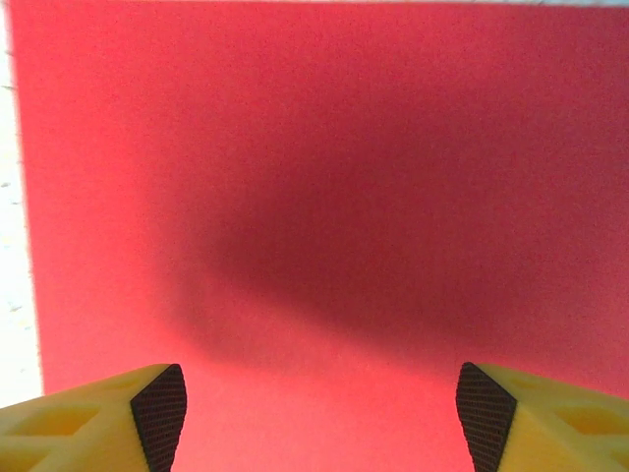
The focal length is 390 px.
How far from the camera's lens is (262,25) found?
9.8cm

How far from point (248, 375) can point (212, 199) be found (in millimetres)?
53

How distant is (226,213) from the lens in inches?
4.20

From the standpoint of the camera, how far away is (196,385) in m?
0.12

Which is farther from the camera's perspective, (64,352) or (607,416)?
(64,352)

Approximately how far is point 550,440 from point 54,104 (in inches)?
5.31

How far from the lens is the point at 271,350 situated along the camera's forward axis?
0.11m

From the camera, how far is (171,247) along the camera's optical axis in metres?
0.11

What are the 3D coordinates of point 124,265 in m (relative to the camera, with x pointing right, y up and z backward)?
(-0.055, -0.007, -0.111)

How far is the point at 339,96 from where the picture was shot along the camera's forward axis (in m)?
0.10

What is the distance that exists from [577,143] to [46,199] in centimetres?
14.6

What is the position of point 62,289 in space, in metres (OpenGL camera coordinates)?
(-0.075, -0.015, -0.113)

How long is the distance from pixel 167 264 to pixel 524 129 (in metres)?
0.10

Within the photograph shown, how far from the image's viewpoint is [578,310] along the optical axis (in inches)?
4.17

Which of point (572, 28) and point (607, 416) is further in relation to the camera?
point (572, 28)

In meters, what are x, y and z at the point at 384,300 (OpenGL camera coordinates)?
(0.019, -0.017, -0.108)

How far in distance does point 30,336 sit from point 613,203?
6.73 inches

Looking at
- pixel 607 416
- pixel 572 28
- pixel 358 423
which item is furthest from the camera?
pixel 358 423

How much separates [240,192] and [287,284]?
0.03 meters

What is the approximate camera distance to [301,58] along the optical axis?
0.10 meters

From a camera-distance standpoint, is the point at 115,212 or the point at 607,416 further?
the point at 115,212

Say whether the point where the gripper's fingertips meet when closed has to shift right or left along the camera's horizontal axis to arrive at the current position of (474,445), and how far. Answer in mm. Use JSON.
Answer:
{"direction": "right", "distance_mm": 34}

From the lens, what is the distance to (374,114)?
10.0 centimetres

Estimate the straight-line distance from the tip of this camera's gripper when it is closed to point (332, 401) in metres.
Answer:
0.03

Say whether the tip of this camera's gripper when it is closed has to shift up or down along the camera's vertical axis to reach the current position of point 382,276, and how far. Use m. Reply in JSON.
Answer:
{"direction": "up", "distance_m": 0.024}

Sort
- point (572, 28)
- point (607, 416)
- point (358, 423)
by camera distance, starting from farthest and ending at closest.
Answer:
point (358, 423), point (572, 28), point (607, 416)

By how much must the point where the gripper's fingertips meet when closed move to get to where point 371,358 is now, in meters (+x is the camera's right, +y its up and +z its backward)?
(0.015, 0.000, -0.018)
